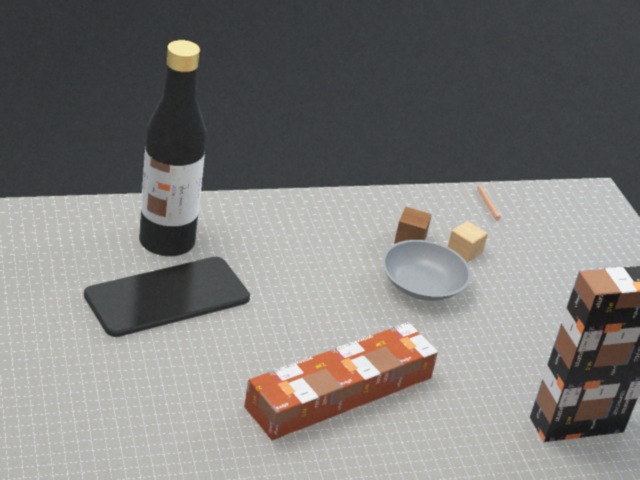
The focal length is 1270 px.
> distance from camera to the box at pixel x=339, y=380 (cm)?
roughly 116 cm
> From the camera, how far is point x=194, y=198 (cm)?
roughly 130 cm
> Figure out whether the bottle at pixel x=174, y=159 or point x=523, y=165 is nearer the camera.
the bottle at pixel x=174, y=159
> does point x=558, y=126 exceed 600 cm in distance from the camera
no
> Which of point x=406, y=127 or the phone at pixel x=165, y=296 is the shorter distance from the camera?
the phone at pixel x=165, y=296
> How far is point x=181, y=353 from where the picture was taken (cm)?
roughly 121 cm
> Is point x=363, y=392 less than 300 cm away from where the picture was taken?
yes
> How far is point x=489, y=204 from where the picture was taken (cm)?
roughly 148 cm
